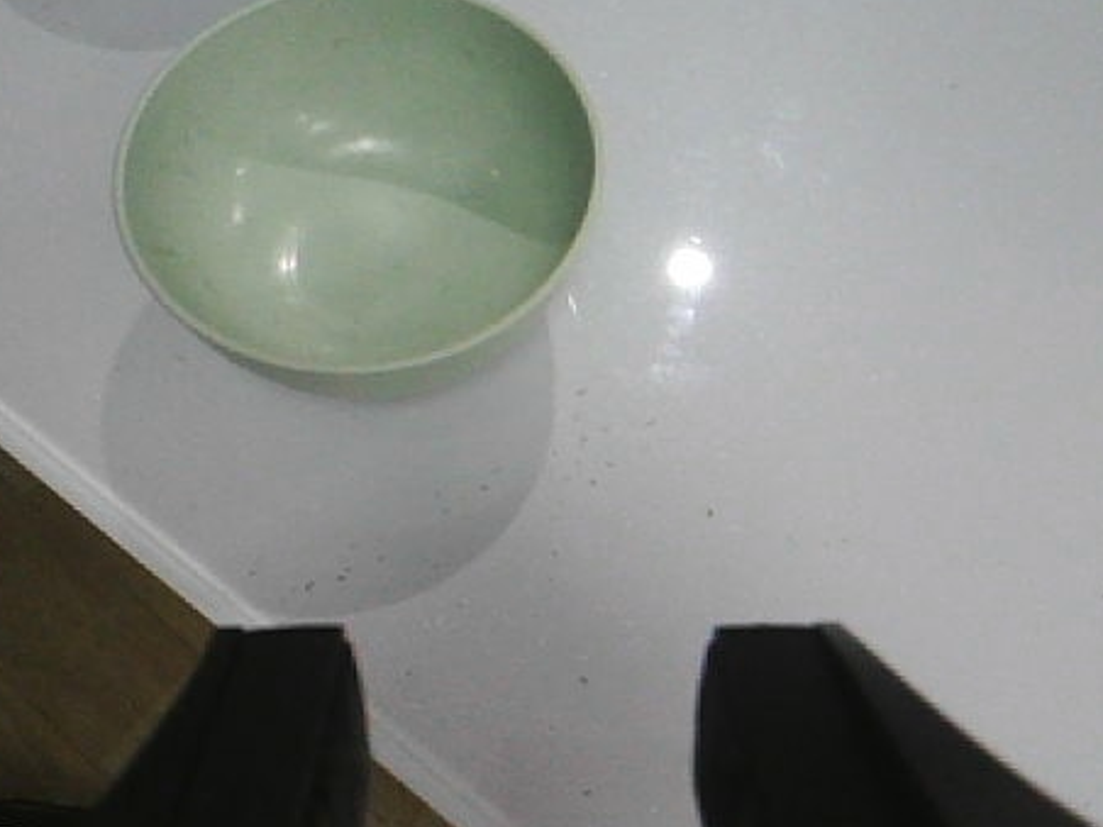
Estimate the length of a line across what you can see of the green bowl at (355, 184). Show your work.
Actual size ~ 12.7 cm
Edge pixels: (118, 179), (594, 179)
Size in the image = 594 - 118 = 476 px
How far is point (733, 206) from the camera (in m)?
0.395
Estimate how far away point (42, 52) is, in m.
0.422
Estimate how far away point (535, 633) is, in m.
0.331
